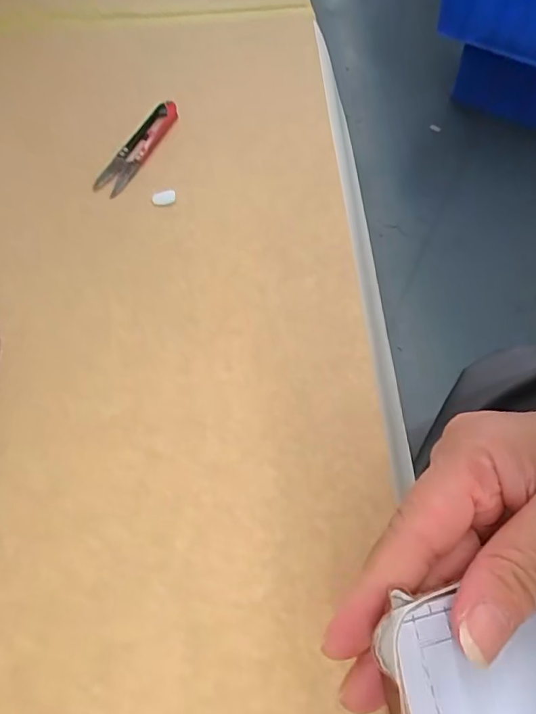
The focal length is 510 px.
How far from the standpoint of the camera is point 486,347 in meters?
1.277

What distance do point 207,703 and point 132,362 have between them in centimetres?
18.6

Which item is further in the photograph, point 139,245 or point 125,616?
point 139,245

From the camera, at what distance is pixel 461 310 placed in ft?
4.447

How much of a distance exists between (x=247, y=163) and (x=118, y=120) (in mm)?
139

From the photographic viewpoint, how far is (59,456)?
0.950ft

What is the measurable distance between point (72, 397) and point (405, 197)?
1.422 metres

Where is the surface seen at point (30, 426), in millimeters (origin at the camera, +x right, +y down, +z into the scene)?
(-140, 41, 298)

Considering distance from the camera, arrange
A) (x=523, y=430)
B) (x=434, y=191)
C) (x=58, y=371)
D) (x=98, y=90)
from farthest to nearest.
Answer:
(x=434, y=191)
(x=98, y=90)
(x=58, y=371)
(x=523, y=430)

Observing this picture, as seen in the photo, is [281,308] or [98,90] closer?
[281,308]

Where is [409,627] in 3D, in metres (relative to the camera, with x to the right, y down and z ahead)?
(0.043, 0.083, 0.155)

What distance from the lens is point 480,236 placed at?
1431 millimetres

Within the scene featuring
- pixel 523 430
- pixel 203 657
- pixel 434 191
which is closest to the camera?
pixel 523 430

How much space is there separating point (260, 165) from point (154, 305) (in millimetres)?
139

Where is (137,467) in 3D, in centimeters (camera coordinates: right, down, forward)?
(-7.3, 6.2, 28.5)

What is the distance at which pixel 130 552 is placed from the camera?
0.867ft

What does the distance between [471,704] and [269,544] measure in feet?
0.417

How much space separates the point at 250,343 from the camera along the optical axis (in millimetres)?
321

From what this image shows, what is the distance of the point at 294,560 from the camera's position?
259 mm

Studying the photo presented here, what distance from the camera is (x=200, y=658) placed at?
0.239m

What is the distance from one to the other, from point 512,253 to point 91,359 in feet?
4.636

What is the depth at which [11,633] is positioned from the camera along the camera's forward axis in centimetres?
24.8

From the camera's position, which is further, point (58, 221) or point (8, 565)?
point (58, 221)
